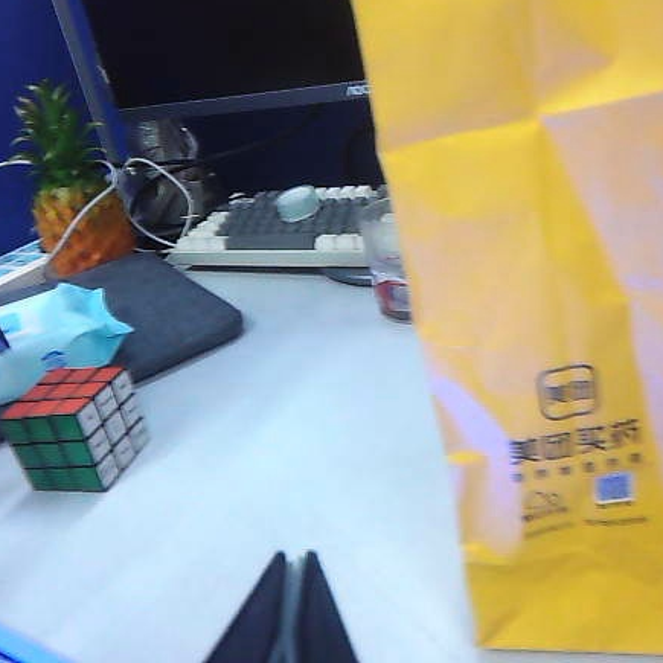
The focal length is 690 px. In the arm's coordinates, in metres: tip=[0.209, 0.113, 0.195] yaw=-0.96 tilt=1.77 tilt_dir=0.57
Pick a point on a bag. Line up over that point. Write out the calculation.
Bag: pixel (564, 267)
Spot straight below the gripper: below the picture
Gap right in the picture ~ 0.070 m
Gap up in the picture ~ 0.131 m
Picture right, in the arm's axes = (cos(yaw), sin(yaw)) = (cos(-0.96), sin(-0.96)) = (0.574, -0.819)
Picture up, in the arm's axes = (-sin(yaw), cos(yaw)) = (0.819, 0.574)
Move = gap right * picture right + gap up * picture up = 0.070 * (0.574, -0.819) + 0.131 * (0.819, 0.574) = (0.147, 0.018) m
Target = tip + move = (0.209, 0.113) + (0.147, 0.018) = (0.356, 0.131) m
Length of the move = sqrt(0.147**2 + 0.018**2) = 0.148 m
Already lined up (within 0.02 m)? 0.148 >= 0.02, so no
